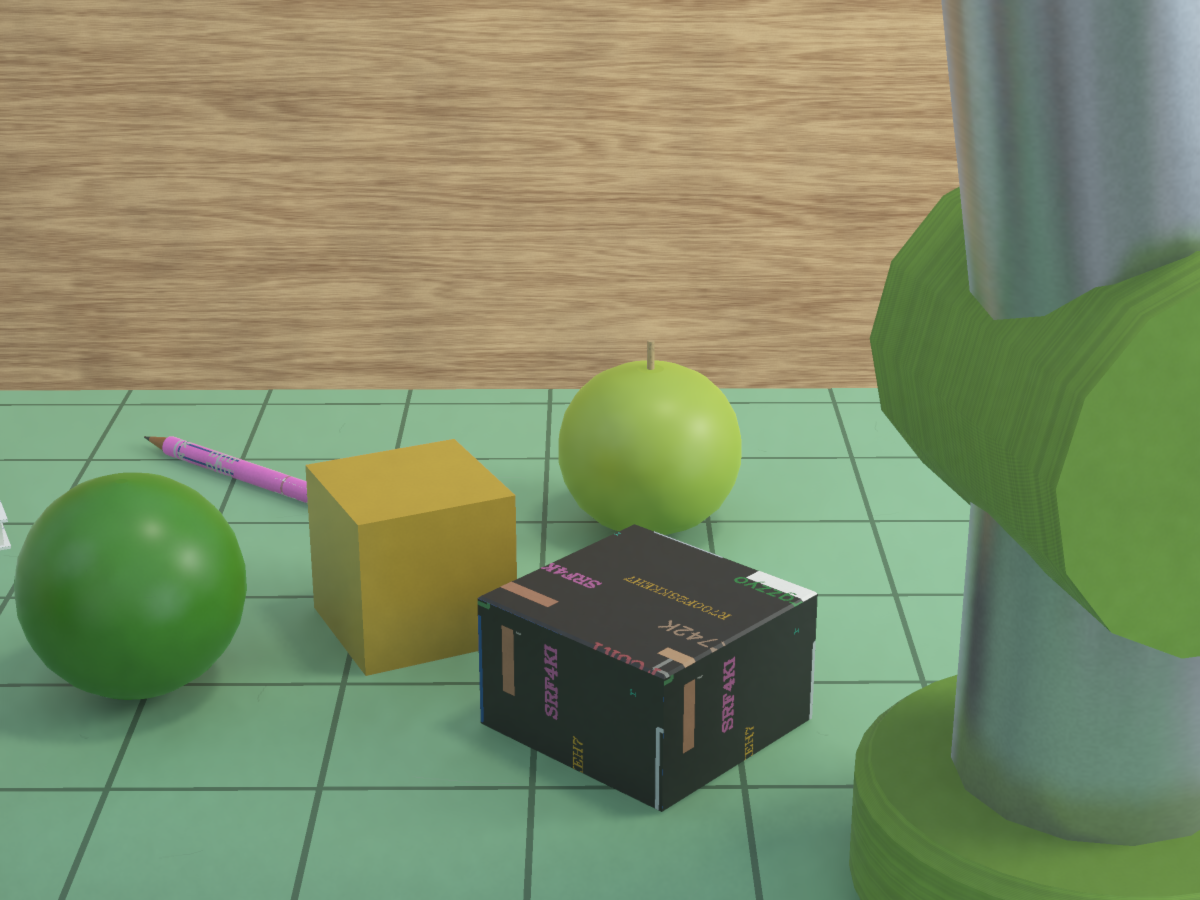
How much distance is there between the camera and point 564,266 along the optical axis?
3.689 feet

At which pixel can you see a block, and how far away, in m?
(407,551), 0.597 m

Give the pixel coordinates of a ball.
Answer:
(130, 585)

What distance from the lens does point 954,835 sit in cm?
46.4

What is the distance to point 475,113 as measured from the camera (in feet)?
3.578

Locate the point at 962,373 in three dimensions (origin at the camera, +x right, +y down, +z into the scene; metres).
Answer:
(0.080, -0.017, 0.440)

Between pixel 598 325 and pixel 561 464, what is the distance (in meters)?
0.455

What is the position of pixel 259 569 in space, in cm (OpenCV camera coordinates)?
(-11.5, 4.0, 67.4)

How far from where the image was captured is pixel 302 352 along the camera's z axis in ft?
3.750

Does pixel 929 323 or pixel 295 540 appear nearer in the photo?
pixel 929 323

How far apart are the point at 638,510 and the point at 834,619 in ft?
0.255

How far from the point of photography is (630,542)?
23.42 inches

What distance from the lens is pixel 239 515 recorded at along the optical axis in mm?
715

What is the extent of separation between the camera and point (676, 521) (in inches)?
26.69

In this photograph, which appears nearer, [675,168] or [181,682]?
[181,682]

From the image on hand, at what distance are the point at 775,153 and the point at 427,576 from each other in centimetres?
55.7

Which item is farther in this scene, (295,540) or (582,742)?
(295,540)

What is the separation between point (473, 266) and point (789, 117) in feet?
0.638

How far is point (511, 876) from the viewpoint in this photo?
0.509 metres
